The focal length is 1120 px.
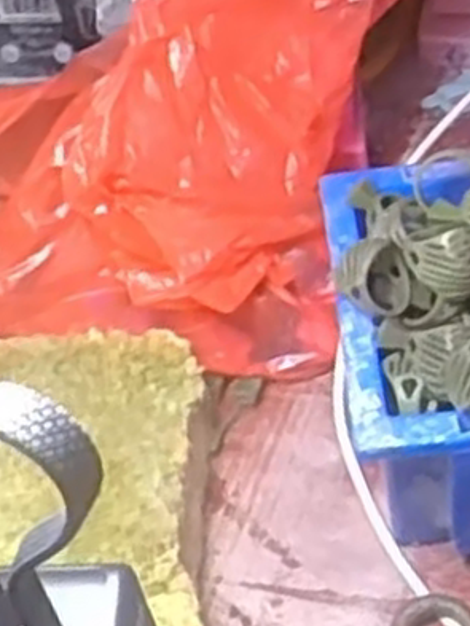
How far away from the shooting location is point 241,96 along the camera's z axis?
0.42m

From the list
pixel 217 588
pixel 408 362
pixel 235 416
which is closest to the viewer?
pixel 408 362

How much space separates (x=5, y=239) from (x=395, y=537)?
19.4cm

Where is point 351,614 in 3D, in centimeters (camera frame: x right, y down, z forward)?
(4.0, 10.2, 38.8)

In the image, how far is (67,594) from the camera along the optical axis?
0.834 ft

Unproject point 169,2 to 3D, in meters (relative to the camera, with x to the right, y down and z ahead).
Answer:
(-0.023, -0.107, 0.382)

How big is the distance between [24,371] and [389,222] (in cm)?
14.6

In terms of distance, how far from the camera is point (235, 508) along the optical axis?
0.42 metres

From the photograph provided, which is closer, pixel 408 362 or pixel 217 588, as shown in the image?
pixel 408 362

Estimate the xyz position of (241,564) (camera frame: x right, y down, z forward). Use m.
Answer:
(0.002, 0.089, 0.404)

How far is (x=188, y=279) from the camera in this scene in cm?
39.8

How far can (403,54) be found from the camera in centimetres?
56.8

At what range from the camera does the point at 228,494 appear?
0.42 m

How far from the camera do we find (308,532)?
40.9 cm

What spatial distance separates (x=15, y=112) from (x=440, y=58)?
24.0 centimetres

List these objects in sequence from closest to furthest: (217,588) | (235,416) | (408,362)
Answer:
(408,362) < (217,588) < (235,416)

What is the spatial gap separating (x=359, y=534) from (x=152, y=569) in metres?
0.09

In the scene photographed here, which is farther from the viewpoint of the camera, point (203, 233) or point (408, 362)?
point (203, 233)

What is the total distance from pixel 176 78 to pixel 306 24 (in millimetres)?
58

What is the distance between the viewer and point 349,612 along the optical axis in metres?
0.39

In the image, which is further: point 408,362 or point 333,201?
point 333,201

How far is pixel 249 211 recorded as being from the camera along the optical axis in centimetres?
41.8

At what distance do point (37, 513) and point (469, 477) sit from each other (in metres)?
0.14
